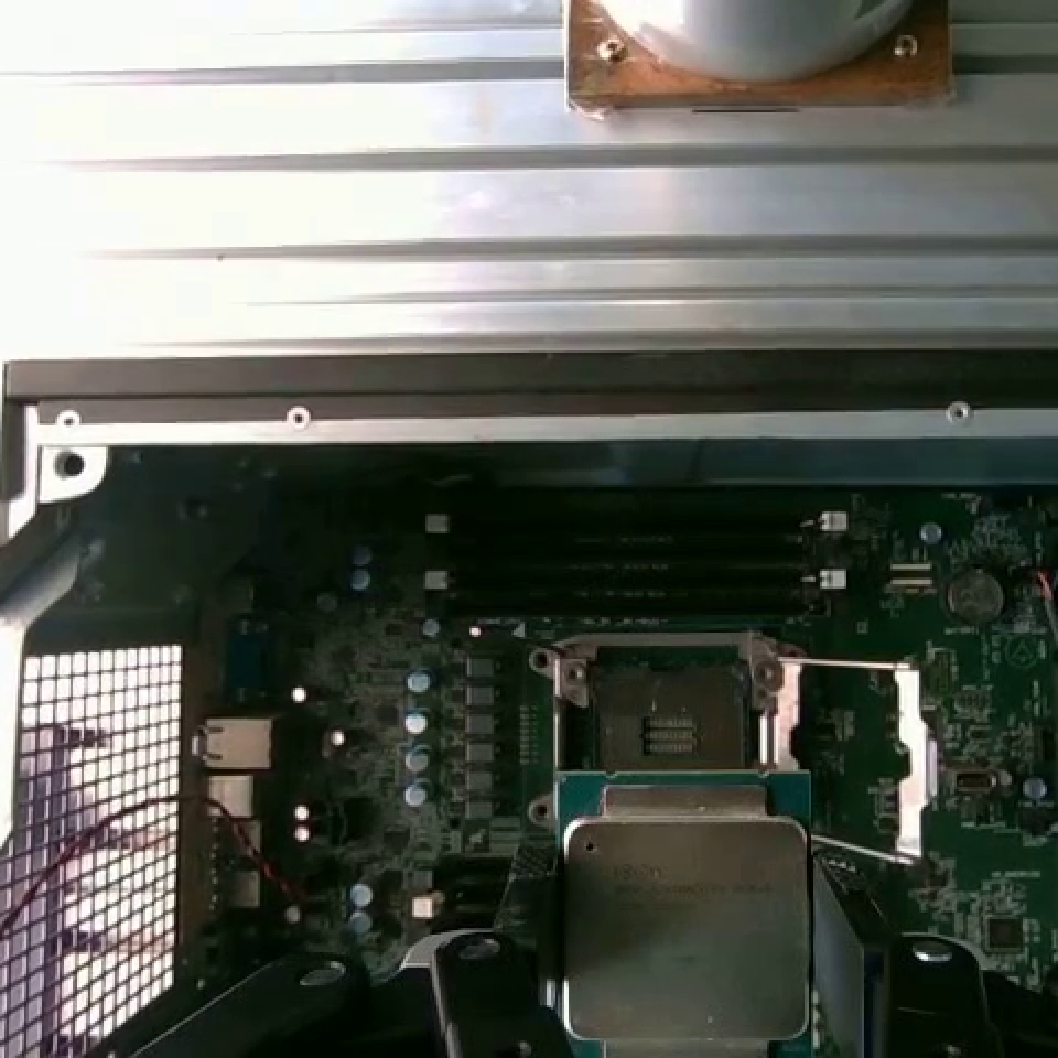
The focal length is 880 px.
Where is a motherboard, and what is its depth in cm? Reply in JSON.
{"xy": [450, 651], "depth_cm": 32.6}
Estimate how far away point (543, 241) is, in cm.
35.5
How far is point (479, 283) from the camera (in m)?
0.354
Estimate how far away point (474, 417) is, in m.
0.181
